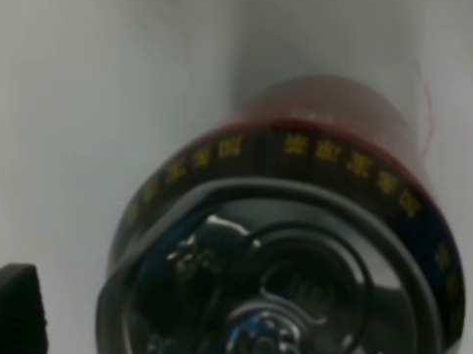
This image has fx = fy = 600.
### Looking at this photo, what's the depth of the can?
9.1 cm

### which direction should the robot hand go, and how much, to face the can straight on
left 0.2 cm; up 2.6 cm

